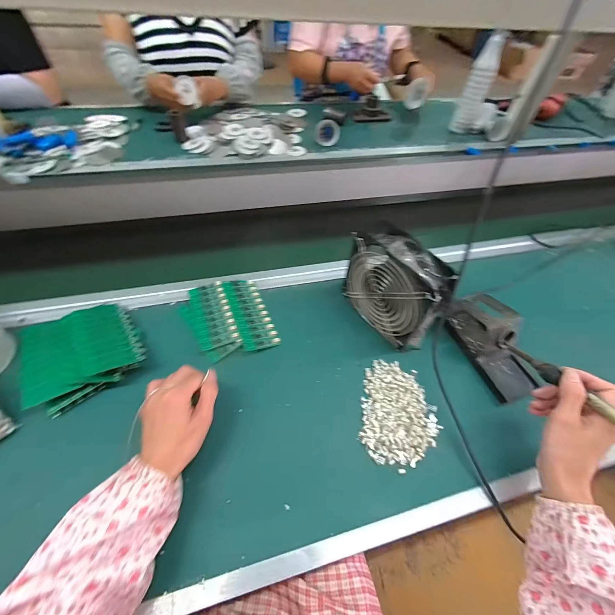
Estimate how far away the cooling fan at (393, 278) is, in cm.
43.2
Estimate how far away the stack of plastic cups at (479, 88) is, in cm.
96.7
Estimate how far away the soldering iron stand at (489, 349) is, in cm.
44.1
